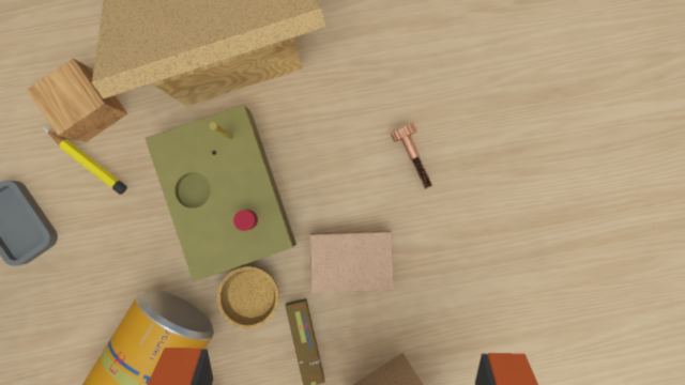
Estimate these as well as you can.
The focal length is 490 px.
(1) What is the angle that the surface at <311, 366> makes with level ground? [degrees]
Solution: 0
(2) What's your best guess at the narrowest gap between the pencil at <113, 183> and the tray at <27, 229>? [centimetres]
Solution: 5.0
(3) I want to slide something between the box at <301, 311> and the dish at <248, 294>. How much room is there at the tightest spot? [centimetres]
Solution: 0.7
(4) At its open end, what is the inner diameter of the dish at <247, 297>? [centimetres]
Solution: 5.0
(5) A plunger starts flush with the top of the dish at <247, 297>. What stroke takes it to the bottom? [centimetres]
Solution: 1.7
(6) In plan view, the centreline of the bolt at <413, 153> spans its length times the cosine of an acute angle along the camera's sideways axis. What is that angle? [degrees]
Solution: 65
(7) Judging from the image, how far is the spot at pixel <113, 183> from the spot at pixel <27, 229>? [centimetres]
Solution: 9.4
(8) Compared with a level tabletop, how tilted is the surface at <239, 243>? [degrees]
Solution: 0
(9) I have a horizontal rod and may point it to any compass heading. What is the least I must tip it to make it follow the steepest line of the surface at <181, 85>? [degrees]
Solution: 90
